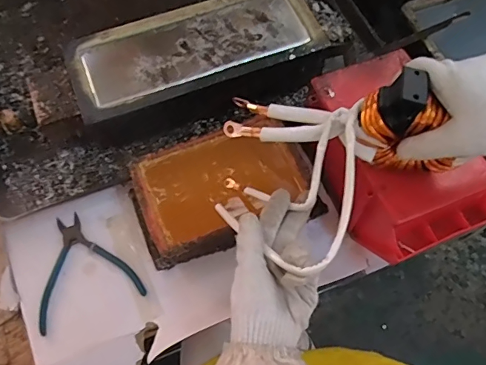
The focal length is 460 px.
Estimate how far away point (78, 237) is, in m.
0.569
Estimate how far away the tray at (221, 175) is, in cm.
58.0
